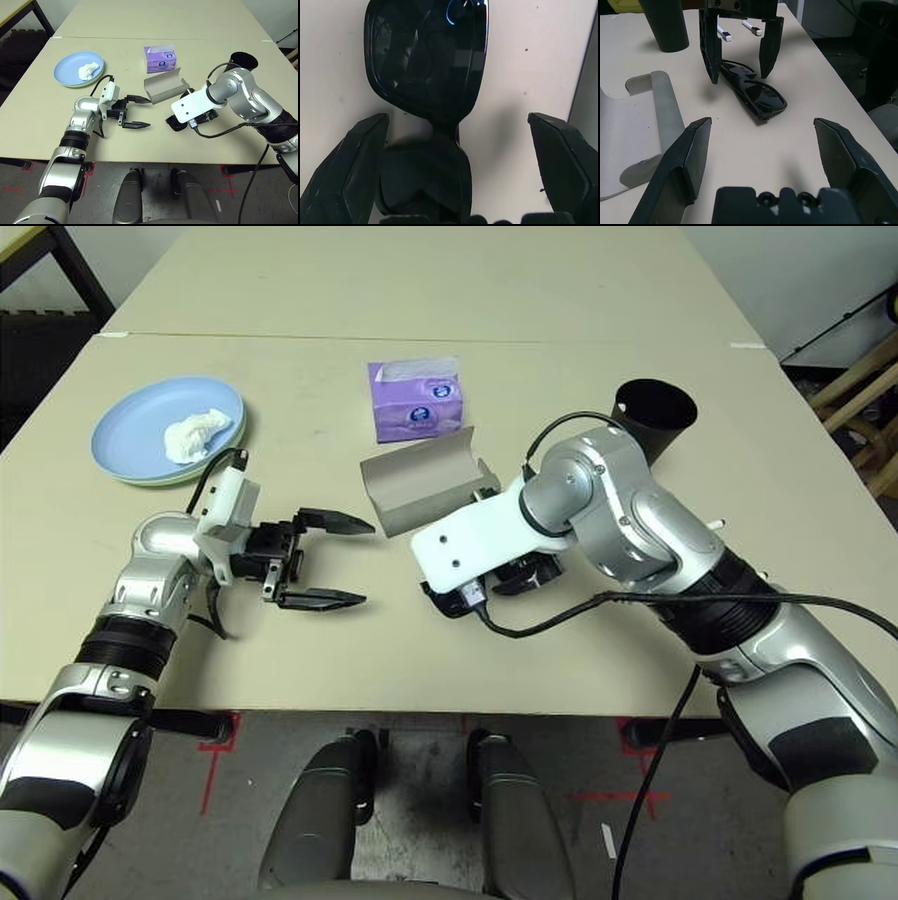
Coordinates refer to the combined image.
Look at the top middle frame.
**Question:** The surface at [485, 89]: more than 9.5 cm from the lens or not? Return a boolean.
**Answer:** true

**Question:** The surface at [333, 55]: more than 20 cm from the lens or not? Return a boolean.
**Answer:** false

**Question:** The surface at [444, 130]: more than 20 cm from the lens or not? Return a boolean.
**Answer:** false

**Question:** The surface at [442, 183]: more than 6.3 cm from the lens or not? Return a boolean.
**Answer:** true

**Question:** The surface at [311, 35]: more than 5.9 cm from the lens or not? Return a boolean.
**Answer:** true

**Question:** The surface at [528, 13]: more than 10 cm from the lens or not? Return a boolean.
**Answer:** true

